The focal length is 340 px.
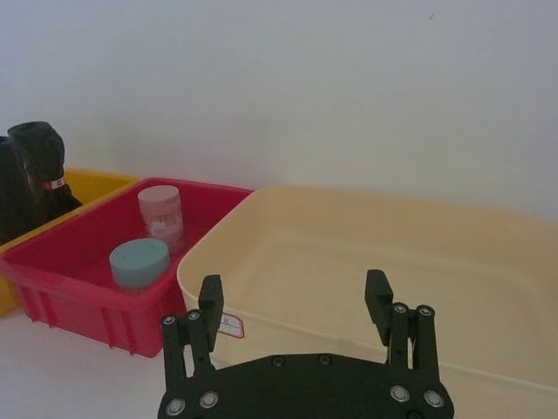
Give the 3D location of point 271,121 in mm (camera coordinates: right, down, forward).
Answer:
(-12, -114, 446)

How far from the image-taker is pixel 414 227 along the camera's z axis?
43.0cm

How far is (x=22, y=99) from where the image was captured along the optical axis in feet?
1.760

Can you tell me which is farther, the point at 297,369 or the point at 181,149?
the point at 181,149

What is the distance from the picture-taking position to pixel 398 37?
36.6 centimetres

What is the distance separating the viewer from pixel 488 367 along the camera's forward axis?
29.9 cm

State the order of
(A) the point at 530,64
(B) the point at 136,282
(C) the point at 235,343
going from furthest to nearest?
(A) the point at 530,64 → (B) the point at 136,282 → (C) the point at 235,343

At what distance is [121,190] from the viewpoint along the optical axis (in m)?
0.464

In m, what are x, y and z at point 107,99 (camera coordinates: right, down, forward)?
(-0.252, -0.160, 0.496)

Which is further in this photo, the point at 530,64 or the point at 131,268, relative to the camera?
the point at 530,64

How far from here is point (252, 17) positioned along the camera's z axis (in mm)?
399

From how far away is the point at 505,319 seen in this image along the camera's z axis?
1.131 ft

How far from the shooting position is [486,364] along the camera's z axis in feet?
0.992

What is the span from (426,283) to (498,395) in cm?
20.2

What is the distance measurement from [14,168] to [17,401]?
0.776 feet

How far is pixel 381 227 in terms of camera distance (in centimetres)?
44.3

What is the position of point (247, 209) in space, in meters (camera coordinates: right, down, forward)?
(-0.041, 0.000, 0.422)

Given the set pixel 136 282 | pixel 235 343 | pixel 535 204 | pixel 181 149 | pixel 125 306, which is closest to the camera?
pixel 235 343

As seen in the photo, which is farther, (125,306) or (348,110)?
(348,110)

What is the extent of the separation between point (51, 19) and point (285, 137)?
0.361 m

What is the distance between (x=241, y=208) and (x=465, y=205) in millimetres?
266

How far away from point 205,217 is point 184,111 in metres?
0.152

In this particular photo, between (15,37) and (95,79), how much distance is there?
0.134m
